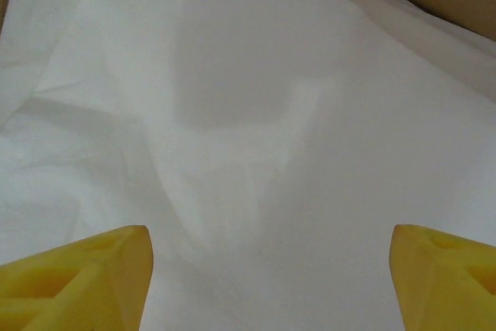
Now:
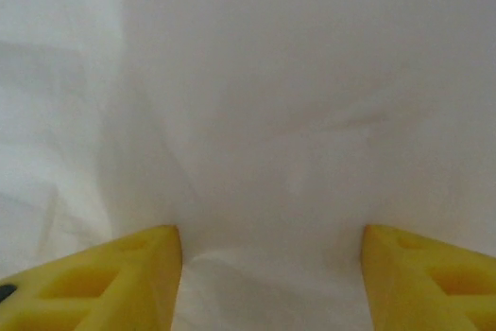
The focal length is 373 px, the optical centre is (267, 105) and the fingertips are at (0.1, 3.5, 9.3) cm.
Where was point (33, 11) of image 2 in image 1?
[89, 89]
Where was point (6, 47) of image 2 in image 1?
[70, 108]
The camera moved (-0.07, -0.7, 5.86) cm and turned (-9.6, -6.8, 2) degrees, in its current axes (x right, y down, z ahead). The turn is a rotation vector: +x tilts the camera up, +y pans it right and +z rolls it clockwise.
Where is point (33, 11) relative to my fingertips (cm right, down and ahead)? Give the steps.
In image 1: (89, 89)
Lens distortion: small
Corrected for the turn = (89, 89) rotated by (9.6, 6.8, -2) degrees = (136, 33)
Shift in x = 136 - 33 = 103 px
Pixels from centre = 136 - 267 = -131 px
Depth = (focal length · move right - pixels from centre · move ahead) / shift = (373 · (-0.07) - (-131) · 5.86) / 103 = (-26.11 - (-767.66)) / 103 = 741.55 / 103 = 7.2 cm
Right of the camera = (x - centre x) · depth / focal length = (33 - 267) · 7.2 / 373 = -4.5 cm
Down from the camera = (y - centre y) · depth / focal length = (11 - 105) · 7.2 / 373 = -1.8 cm
Offset = (right, down, depth) - fingertips = (-4.5, -1.8, 7.2) - (0.1, 3.5, 9.3) = (-4.6, -5.3, -2.1) cm
Between the fingers? no
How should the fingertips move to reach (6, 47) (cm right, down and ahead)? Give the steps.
In image 1: (70, 108)
Lens distortion: small
Corrected for the turn = (70, 108) rotated by (9.6, 6.8, -2) degrees = (121, 52)
Shift in x = 121 - 6 = 115 px
Pixels from centre = 121 - 267 = -146 px
Depth = (focal length · move right - pixels from centre · move ahead) / shift = (373 · (-0.07) - (-146) · 5.86) / 115 = (-26.11 - (-855.56)) / 115 = 829.45 / 115 = 7.2 cm
Right of the camera = (x - centre x) · depth / focal length = (6 - 267) · 7.2 / 373 = -5.0 cm
Down from the camera = (y - centre y) · depth / focal length = (47 - 105) · 7.2 / 373 = -1.1 cm
Offset = (right, down, depth) - fingertips = (-5.0, -1.1, 7.2) - (0.1, 3.5, 9.3) = (-5.1, -4.6, -2.1) cm
Between the fingers? no
